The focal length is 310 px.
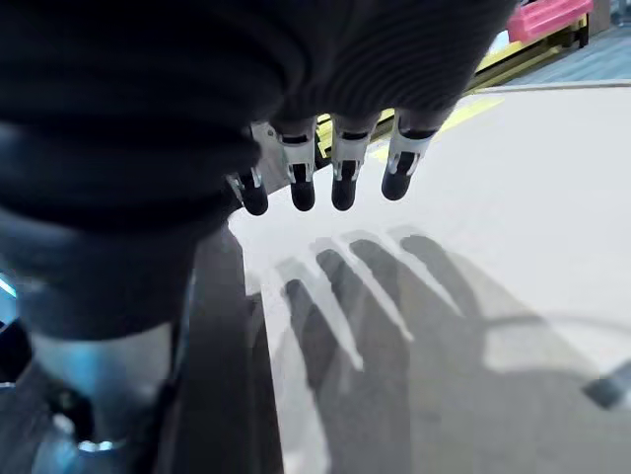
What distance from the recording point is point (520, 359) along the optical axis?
0.258 ft

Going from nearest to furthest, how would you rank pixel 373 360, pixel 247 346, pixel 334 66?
pixel 334 66
pixel 373 360
pixel 247 346

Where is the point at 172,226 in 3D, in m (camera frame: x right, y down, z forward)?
(-0.028, -0.005, 0.069)

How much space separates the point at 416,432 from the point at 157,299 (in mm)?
71

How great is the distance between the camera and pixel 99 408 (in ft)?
0.245

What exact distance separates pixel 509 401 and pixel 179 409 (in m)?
0.081

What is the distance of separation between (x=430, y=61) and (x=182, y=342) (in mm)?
96

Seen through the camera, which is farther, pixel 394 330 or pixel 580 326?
pixel 394 330

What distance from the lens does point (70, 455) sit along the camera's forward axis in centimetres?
7.2

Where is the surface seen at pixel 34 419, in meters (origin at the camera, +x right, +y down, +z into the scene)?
(-0.063, 0.039, 0.072)

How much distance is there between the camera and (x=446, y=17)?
0.211ft

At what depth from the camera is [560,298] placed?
0.087 meters

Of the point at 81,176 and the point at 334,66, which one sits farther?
the point at 334,66

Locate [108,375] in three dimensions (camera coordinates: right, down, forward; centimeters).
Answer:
(-4.4, 2.9, 7.2)

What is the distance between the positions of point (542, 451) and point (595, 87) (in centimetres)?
26.3

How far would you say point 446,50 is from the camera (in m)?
0.073

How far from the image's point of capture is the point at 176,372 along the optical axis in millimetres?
83

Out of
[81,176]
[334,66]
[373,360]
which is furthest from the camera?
[373,360]

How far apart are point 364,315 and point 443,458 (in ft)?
0.170

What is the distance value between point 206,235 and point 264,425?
0.211ft

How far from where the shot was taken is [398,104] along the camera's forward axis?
0.091m

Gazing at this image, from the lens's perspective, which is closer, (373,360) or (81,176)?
(81,176)

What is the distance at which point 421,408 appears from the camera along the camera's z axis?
0.266 feet
